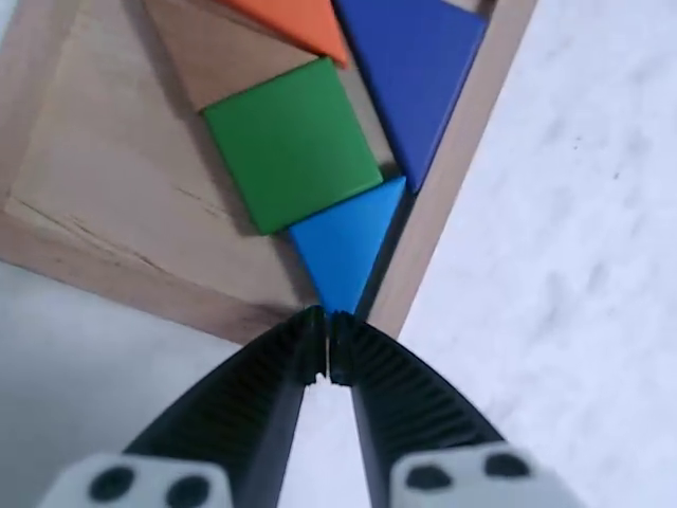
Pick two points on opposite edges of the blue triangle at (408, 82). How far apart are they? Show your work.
Real size ≈ 2.7 cm
Edge pixels: (372, 97), (474, 56)
Size in the image = √((474 - 372)² + (97 - 56)²) = 110 px
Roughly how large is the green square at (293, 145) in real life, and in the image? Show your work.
Real size ≈ 3.5 cm
Edge pixels: (265, 82), (321, 209)
Size in the image = √((321 - 265)² + (209 - 82)²) = 139 px
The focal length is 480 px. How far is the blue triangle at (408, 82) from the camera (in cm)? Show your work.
Distance from the camera = focal length · real size / size in the image = 480 · 2.7 / 110 = 11.8 cm
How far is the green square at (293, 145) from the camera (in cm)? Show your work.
Distance from the camera = focal length · real size / size in the image = 480 · 3.5 / 139 = 12.1 cm
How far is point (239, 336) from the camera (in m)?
0.131
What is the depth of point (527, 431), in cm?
14.6
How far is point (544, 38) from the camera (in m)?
0.131
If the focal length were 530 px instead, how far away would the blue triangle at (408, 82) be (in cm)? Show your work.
Distance from the camera = focal length · real size / size in the image = 530 · 2.7 / 110 = 13.0 cm
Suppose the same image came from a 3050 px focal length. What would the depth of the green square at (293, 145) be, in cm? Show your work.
Distance from the camera = focal length · real size / size in the image = 3050 · 3.5 / 139 = 76.8 cm
